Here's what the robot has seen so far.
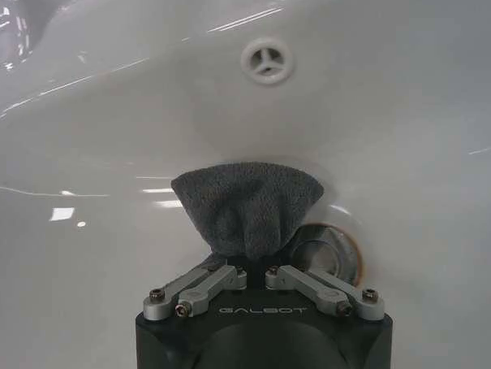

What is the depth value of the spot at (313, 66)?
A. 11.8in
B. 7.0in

B

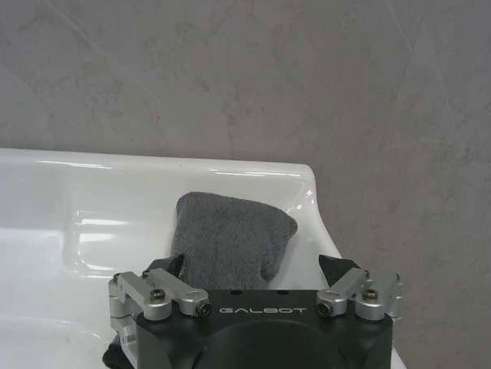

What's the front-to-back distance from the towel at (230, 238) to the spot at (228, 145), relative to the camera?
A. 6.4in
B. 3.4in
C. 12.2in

B

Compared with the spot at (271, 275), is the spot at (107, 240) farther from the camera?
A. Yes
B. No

A

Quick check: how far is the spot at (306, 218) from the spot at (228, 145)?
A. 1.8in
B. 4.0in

B

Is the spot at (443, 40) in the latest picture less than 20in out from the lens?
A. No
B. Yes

B

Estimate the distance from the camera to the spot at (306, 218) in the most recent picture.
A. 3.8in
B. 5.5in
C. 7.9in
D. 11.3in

D

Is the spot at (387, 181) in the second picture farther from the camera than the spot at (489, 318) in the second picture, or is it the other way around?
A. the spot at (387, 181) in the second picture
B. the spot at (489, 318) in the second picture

B

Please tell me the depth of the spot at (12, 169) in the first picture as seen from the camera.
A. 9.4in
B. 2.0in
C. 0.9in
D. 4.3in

A

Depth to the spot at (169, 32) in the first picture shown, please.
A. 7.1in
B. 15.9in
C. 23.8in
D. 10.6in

A

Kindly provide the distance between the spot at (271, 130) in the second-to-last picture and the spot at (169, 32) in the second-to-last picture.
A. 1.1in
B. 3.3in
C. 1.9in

B

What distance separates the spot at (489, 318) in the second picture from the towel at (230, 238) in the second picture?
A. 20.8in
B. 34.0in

A

